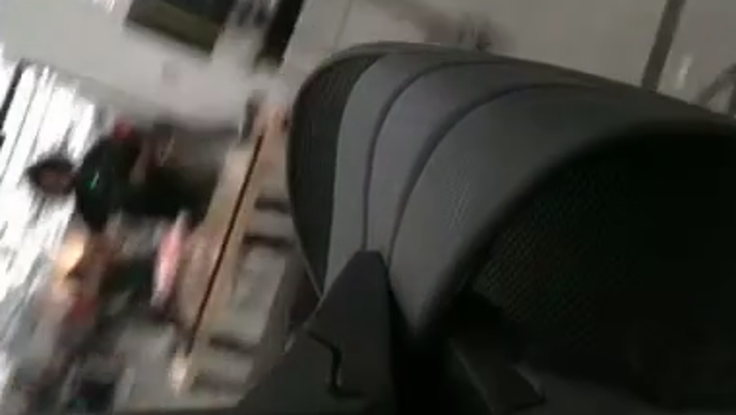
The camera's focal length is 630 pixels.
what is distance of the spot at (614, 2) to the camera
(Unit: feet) 7.1
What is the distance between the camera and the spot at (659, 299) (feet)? 0.4
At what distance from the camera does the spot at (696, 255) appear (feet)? 0.4
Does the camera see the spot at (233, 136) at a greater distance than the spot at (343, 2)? no
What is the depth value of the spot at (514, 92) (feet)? 0.3
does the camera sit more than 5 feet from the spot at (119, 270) yes
